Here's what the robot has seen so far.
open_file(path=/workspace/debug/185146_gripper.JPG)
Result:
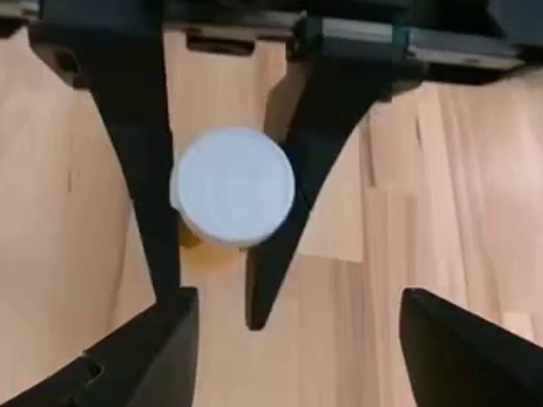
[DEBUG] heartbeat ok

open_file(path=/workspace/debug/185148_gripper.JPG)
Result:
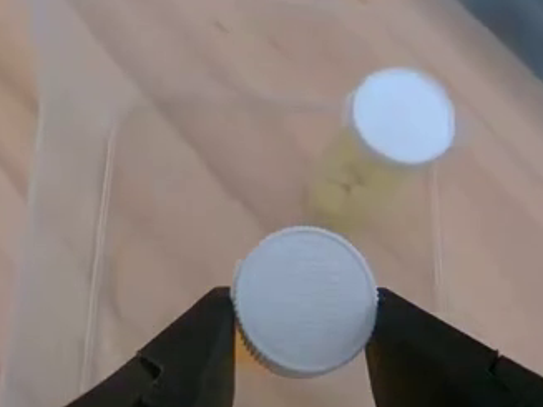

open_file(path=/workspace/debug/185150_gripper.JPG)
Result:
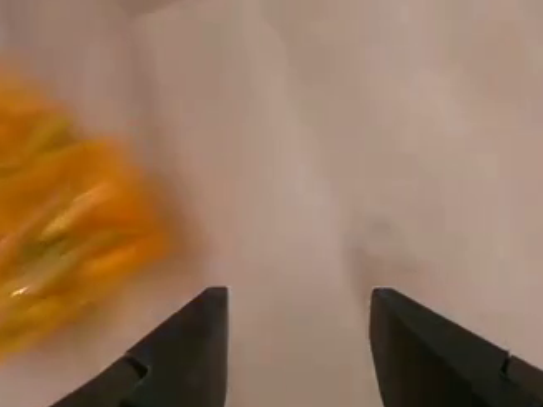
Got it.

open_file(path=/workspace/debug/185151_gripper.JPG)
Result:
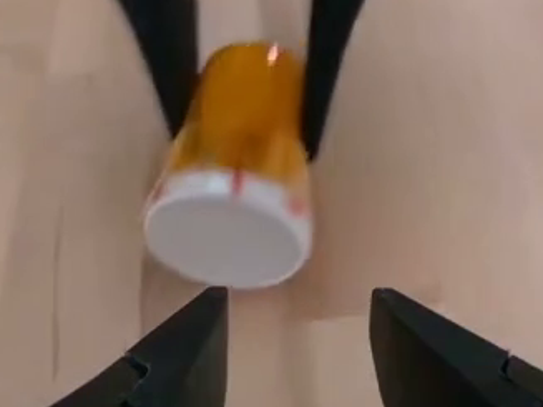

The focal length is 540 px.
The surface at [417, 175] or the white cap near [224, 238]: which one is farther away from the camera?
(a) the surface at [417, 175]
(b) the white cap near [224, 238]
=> (a) the surface at [417, 175]
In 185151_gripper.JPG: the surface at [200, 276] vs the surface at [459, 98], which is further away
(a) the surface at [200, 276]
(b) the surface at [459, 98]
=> (b) the surface at [459, 98]
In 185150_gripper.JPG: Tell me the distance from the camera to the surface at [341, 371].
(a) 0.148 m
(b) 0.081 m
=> (a) 0.148 m
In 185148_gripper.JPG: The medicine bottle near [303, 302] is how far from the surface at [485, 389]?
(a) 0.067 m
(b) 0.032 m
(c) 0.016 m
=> (b) 0.032 m
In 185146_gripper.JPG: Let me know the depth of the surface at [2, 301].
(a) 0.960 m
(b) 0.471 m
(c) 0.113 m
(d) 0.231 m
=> (d) 0.231 m
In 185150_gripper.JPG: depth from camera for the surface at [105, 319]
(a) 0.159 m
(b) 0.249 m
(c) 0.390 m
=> (a) 0.159 m
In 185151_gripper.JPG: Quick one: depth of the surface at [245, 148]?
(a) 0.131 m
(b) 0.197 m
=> (a) 0.131 m
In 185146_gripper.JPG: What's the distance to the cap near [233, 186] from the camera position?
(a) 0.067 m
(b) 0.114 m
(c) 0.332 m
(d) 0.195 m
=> (b) 0.114 m
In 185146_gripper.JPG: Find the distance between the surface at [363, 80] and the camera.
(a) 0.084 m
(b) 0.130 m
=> (b) 0.130 m
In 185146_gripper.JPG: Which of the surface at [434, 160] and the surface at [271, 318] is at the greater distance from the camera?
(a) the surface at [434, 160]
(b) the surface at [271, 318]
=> (a) the surface at [434, 160]
